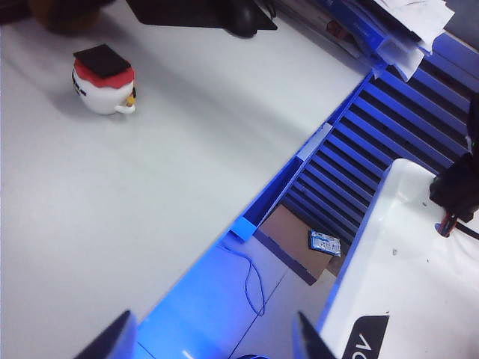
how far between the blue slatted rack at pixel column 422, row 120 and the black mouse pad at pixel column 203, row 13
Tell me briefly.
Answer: Around 69.9 centimetres, point to point.
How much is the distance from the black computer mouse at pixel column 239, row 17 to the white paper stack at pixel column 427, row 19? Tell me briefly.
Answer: Around 30.7 centimetres.
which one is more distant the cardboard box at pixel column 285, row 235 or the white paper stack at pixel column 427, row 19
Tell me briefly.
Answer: The cardboard box, by depth.
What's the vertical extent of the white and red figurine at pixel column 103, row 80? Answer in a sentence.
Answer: It's 5.5 centimetres tall.
